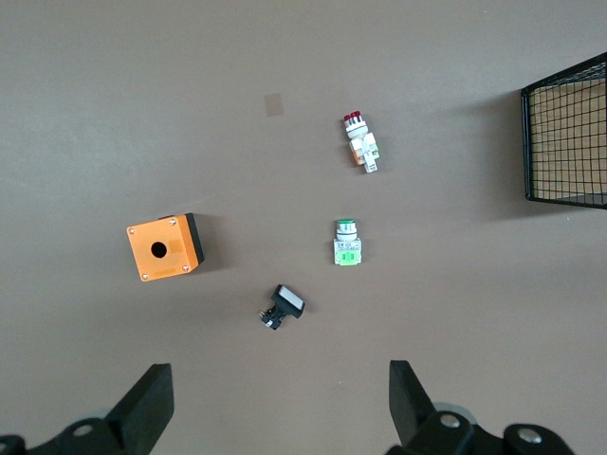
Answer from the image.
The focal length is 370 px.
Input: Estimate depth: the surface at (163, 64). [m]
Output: Maybe 0.510 m.
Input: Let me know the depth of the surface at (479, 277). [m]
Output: About 0.548 m.
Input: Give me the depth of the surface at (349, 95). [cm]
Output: The camera is 51.1 cm from the surface at (349, 95).
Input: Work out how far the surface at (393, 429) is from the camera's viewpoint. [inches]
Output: The depth is 23.3 in.
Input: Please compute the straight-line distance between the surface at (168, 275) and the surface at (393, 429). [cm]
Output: roughly 43.1 cm
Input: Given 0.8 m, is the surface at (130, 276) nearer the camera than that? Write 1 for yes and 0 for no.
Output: 1
